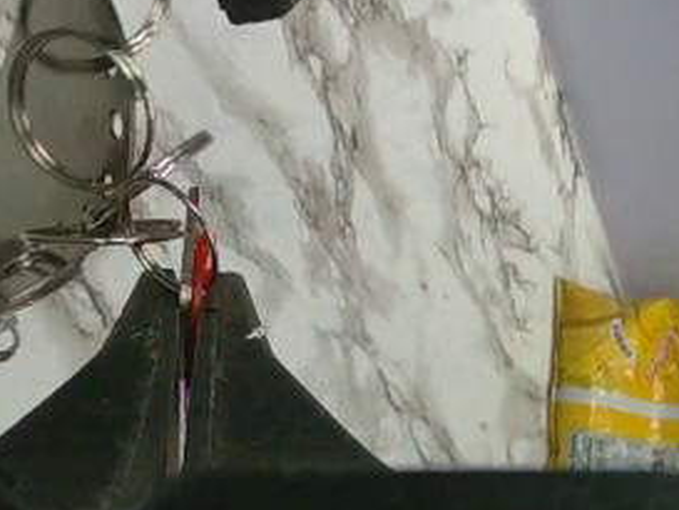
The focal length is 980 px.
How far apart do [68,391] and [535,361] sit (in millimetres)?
626

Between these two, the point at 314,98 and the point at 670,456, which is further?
the point at 670,456

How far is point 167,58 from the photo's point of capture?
0.541 m

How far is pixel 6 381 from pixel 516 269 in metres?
0.363

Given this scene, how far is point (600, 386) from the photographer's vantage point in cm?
69.0

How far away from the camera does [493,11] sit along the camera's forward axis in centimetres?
70.4

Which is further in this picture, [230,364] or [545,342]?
[545,342]

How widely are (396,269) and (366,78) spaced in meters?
0.124

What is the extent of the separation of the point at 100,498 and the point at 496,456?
0.623 m

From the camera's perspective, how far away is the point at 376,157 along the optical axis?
2.059 feet

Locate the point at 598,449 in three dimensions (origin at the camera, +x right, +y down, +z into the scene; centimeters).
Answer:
(16.9, 12.7, 68.2)

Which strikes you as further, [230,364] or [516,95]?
[516,95]

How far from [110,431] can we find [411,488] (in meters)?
0.056

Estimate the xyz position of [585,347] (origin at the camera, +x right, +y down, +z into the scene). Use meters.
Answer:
(0.166, 0.061, 0.696)

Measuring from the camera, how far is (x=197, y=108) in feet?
1.809

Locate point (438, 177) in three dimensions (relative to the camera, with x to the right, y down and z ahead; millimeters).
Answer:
(65, -52, 659)

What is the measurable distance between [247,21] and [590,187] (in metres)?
0.629

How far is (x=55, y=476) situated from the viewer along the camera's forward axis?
75 mm

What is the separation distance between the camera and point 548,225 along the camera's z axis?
2.361ft

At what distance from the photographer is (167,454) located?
3.30 inches

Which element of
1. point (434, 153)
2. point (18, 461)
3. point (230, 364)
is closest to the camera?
point (18, 461)

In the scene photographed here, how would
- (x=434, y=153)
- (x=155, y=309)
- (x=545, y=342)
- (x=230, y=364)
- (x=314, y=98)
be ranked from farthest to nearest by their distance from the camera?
(x=545, y=342) > (x=434, y=153) > (x=314, y=98) > (x=155, y=309) > (x=230, y=364)

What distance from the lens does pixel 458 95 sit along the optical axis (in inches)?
26.63
